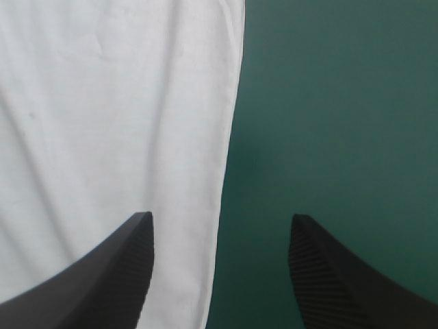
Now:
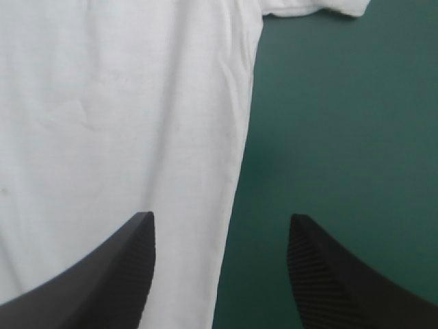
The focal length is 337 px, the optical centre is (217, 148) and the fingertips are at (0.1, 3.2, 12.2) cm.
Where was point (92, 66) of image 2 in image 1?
[104, 3]
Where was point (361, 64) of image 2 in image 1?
out of view
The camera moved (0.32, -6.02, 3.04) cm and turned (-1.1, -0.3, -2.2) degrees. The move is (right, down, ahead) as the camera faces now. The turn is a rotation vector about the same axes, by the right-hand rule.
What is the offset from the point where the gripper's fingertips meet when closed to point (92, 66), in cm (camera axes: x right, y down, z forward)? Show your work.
Match in image 1: (104, 3)
Lens distortion: small
Without the rotation = (104, 3) rotated by (1.1, 0.3, 2.2) degrees = (111, -9)
Disparity in y = -9 - 66 = -75 px
Pixels from centre = -9 - 148 = -157 px
Depth = (focal length * move down - pixels from centre * move ahead) / disparity = (337 * (-6.02) - (-157) * 3.04) / (-75) = (-2028.74 - (-477.28)) / (-75) = -1551.46 / (-75) = 20.7 cm
Right of the camera = (x - centre x) * depth / focal length = (92 - 217) * 20.7 / 337 = -7.7 cm
Down from the camera = (y - centre y) * depth / focal length = (66 - 148) * 20.7 / 337 = -5.0 cm
Offset = (right, down, depth) - fingertips = (-7.7, -5.0, 20.7) - (0.1, 3.2, 12.2) = (-7.8, -8.2, 8.5) cm
Is that point where the fingertips would close? no
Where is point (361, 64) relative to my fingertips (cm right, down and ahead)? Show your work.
Match in image 1: out of view, so can't triangulate
Depth: about 21.1 cm
Right of the camera = (x - centre x) * depth / focal length = (361 - 217) * 21.1 / 337 = 9.0 cm
Down from the camera = (y - centre y) * depth / focal length = (64 - 148) * 21.1 / 337 = -5.3 cm
Offset = (right, down, depth) - fingertips = (9.0, -5.3, 21.1) - (0.1, 3.2, 12.2) = (8.9, -8.5, 8.9) cm
Is that point where the fingertips would close? no
